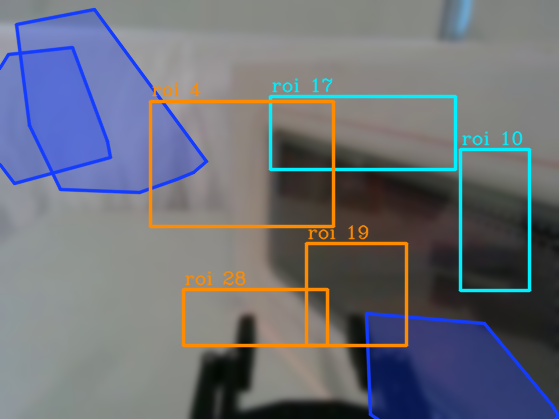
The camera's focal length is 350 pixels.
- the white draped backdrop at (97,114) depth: 630 mm
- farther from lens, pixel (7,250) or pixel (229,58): Pixel (229,58)
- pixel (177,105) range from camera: 638 mm
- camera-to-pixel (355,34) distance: 838 mm
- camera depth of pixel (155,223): 586 mm
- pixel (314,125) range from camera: 223 mm
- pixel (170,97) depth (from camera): 631 mm
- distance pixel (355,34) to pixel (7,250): 826 mm
